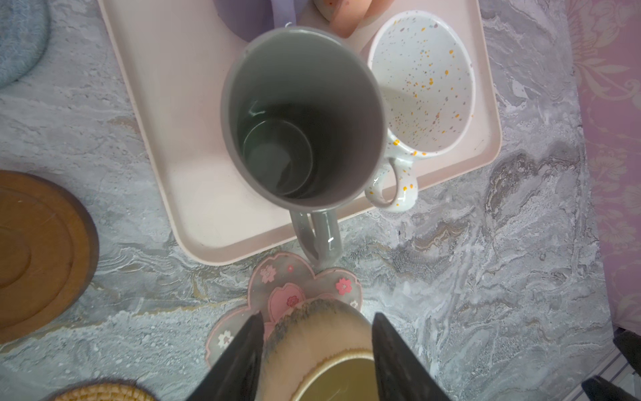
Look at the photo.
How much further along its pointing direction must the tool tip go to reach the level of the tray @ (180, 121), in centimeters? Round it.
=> 13 cm
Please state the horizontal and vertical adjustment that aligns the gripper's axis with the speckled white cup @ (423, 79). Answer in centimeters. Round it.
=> right by 9 cm, up by 8 cm
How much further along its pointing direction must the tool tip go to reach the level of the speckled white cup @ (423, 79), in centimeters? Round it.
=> 15 cm
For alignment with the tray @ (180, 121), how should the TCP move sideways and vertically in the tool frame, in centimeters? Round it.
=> left by 11 cm, up by 6 cm
